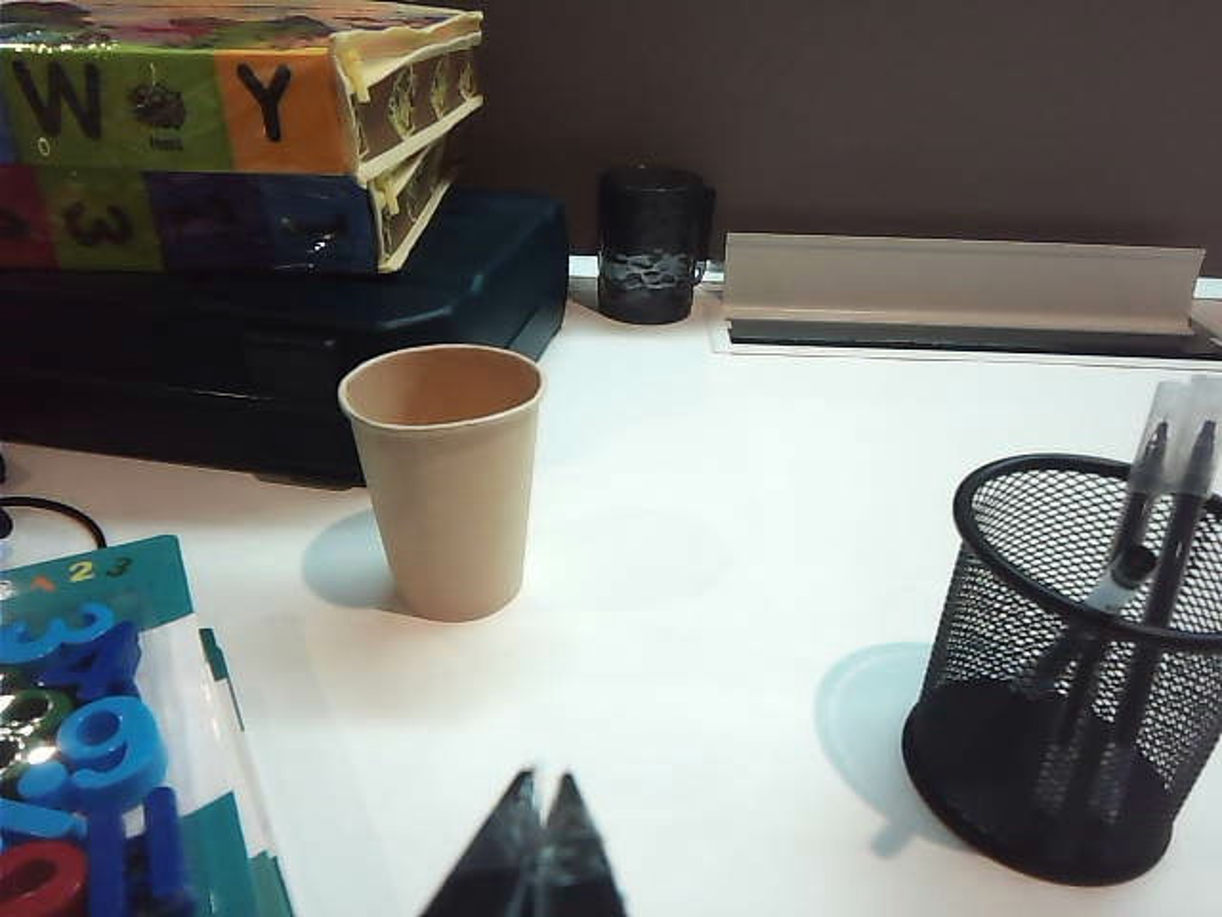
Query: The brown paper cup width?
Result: 6.0 centimeters
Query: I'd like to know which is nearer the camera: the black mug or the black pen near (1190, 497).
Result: It looks like the black pen is nearer.
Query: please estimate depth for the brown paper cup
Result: It's about 29.8 centimeters away.
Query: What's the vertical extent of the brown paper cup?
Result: I'd say 9.3 centimeters.
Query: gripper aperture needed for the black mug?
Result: About 8.3 centimeters across.
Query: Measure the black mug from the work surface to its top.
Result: Its top is 9.7 centimeters up.
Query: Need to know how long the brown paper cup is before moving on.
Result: Probably 11.0 centimeters.
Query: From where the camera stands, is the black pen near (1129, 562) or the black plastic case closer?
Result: Going with the black pen.
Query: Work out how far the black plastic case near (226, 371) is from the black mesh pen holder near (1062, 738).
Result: Estimated: 37.7 centimeters.
